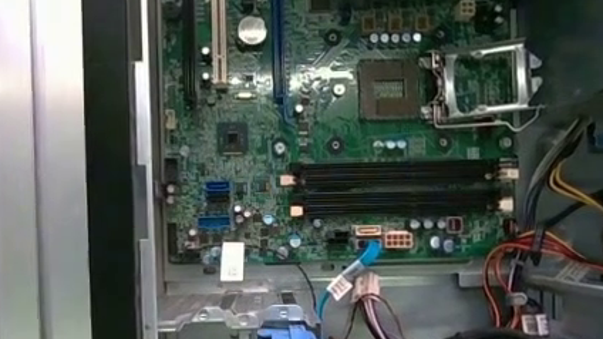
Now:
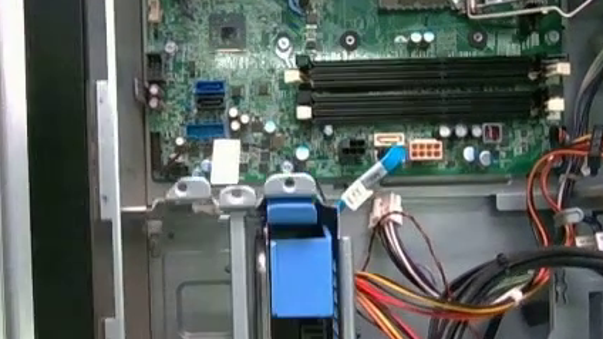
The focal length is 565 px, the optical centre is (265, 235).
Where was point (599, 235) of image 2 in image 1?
[539, 317]
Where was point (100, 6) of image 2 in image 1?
[142, 180]
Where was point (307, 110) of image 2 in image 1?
[299, 209]
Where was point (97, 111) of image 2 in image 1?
[140, 262]
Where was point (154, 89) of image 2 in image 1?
[171, 188]
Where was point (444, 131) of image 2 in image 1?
[414, 224]
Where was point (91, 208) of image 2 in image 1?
[137, 334]
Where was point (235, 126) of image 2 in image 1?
[239, 219]
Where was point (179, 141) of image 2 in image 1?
[192, 232]
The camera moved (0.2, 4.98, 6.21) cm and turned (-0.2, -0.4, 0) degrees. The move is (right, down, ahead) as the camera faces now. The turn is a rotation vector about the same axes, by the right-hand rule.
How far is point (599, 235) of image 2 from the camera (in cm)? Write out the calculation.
Same point in image 1: (539, 317)
Lens distortion: small
Without the rotation = (539, 317) rotated by (0.2, 0.4, 0) degrees = (544, 315)
Parallax in y = 315 − 235 = 80 px
Pixels from centre = 315 − 235 = 80 px
Depth = (focal length × move down − pixels from centre × move ahead) / parallax = (565 × 4.98 − 80 × 6.21) / 80 = (2813.7 − 496.8) / 80 = 2316.9 / 80 = 29.0 cm
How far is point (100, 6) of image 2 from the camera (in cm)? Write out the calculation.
Same point in image 1: (142, 180)
Lens distortion: small
Without the rotation = (142, 180) rotated by (0.2, 0.4, 0) degrees = (146, 178)
Parallax in y = 178 − 6 = 172 px
Pixels from centre = 178 − 235 = -57 px
Depth = (focal length × move down − pixels from centre × move ahead) / parallax = (565 × 4.98 − (-57) × 6.21) / 172 = (2813.7 − (-353.97)) / 172 = 3167.67 / 172 = 18.4 cm
